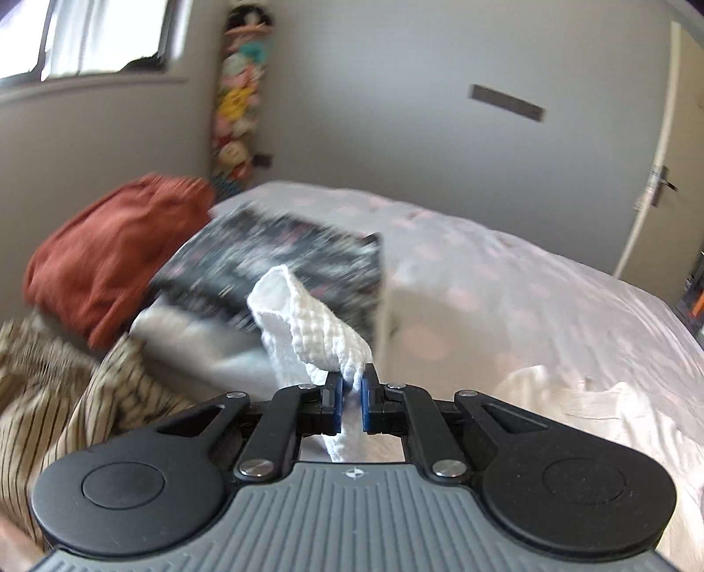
<question>Tell me the distance from the camera to the rust-red garment near (x=110, y=260). Use mm. Just the number.</question>
<answer>321</answer>
<question>Kindly provide the distance between the rust-red garment near (x=110, y=260) and the dark floral garment near (x=315, y=253). Use mm. Just the number.</question>
<answer>262</answer>
<question>Looking at this photo, what's the depth of the dark floral garment near (x=315, y=253) in mm? Just the number.</question>
<answer>395</answer>
<question>need distance point (x=357, y=504) to point (x=273, y=455)
Use mm. Just the number.</question>
<answer>24</answer>
<question>how far away is point (x=211, y=183) from the camera in this shot
Use mm. Just the number.</question>
<answer>1817</answer>
<question>Which is the closer of the two, point (x=120, y=416) or point (x=357, y=504)?</question>
<answer>point (x=357, y=504)</answer>
